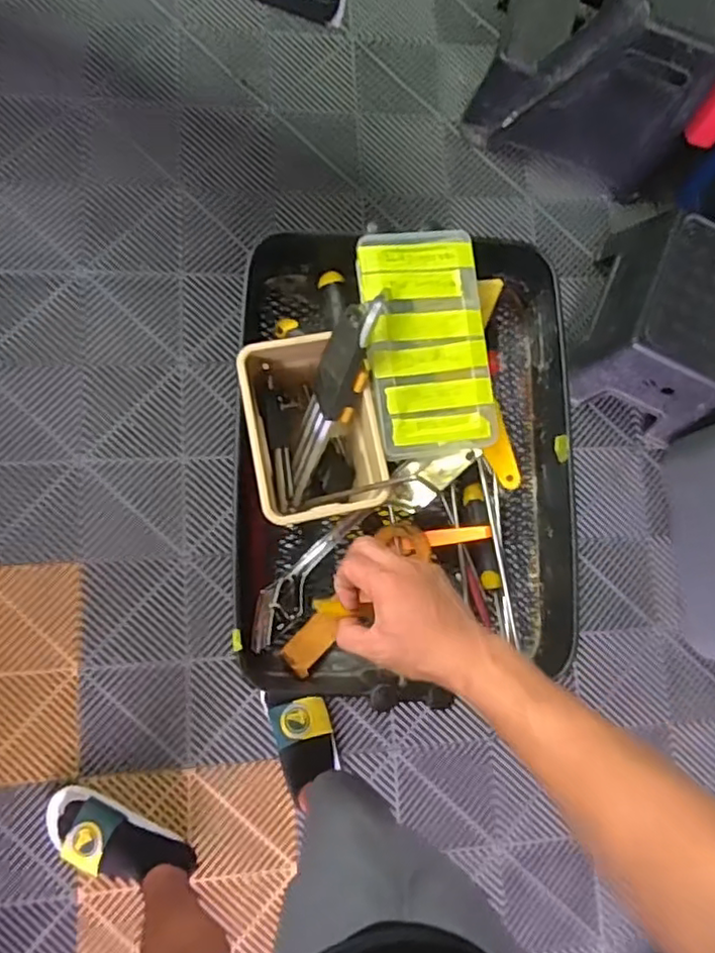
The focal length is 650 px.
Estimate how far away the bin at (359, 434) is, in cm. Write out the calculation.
Endpoints: (298, 335), (332, 518)
Physical size: about 17.6 cm
Apparent size = sqrt((332 - 298)^2 + (518 - 335)^2) = 186 px
Distance = focal length * physical size / apparent size = 650 * 17.6 / 186 = 61.5 cm
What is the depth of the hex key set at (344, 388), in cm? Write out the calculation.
Endpoints: (358, 304), (298, 507)
Physical size: about 19.3 cm
Apparent size = sqrt((358 - 298)^2 + (507 - 304)^2) = 212 px
Distance = focal length * physical size / apparent size = 650 * 19.3 / 212 = 59.2 cm
